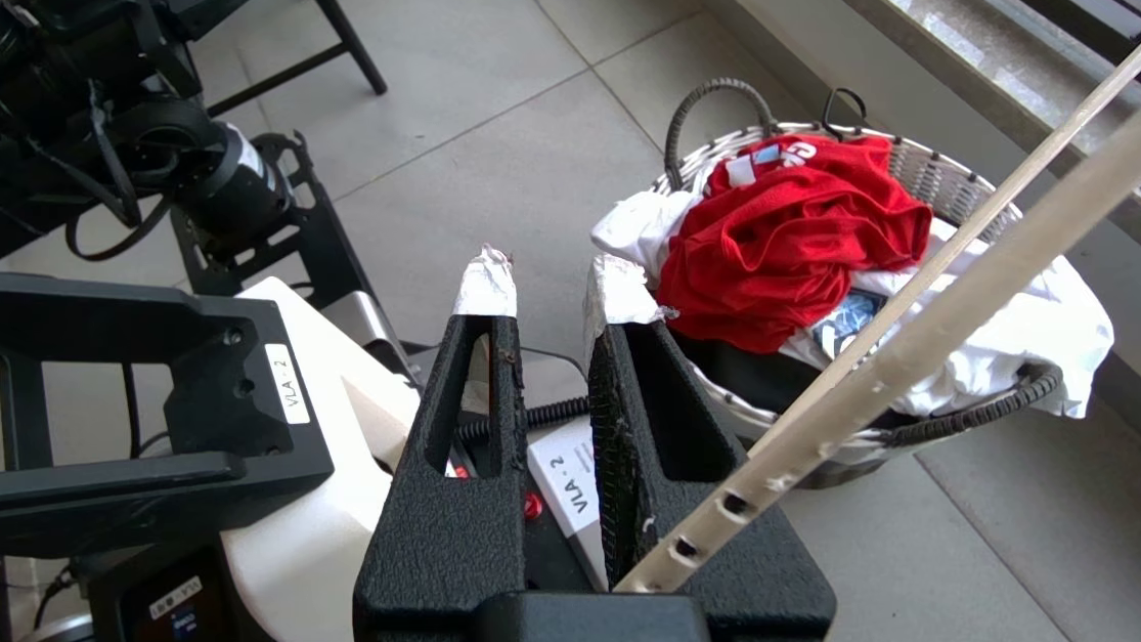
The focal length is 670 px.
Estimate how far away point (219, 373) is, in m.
0.293
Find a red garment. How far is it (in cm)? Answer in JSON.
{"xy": [825, 219], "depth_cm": 55.3}
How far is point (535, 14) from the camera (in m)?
1.349
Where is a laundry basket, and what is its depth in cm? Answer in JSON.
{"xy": [938, 181], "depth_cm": 67.1}
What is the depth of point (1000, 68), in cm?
75.6
